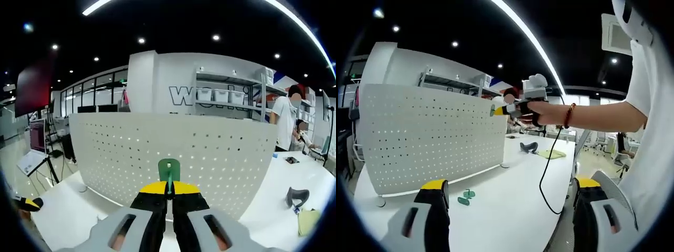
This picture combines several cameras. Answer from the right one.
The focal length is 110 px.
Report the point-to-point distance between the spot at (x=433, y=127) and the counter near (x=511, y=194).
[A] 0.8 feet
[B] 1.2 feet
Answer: [B]
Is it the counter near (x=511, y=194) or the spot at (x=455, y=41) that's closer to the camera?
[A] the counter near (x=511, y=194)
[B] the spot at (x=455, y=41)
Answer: [A]
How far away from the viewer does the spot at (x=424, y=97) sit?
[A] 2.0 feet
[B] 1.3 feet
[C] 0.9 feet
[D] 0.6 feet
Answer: [C]
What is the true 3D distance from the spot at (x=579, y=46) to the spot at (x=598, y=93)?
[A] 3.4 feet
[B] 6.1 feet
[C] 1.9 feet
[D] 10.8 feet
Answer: [D]
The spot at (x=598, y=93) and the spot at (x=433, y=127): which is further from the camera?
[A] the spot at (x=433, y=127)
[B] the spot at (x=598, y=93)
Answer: [B]
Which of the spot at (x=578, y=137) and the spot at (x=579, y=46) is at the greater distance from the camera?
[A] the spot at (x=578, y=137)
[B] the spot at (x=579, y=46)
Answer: [A]
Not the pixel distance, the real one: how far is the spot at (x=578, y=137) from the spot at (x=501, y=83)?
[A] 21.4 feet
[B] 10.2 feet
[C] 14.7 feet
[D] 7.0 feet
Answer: [C]
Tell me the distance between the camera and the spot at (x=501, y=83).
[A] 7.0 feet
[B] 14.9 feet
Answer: [B]
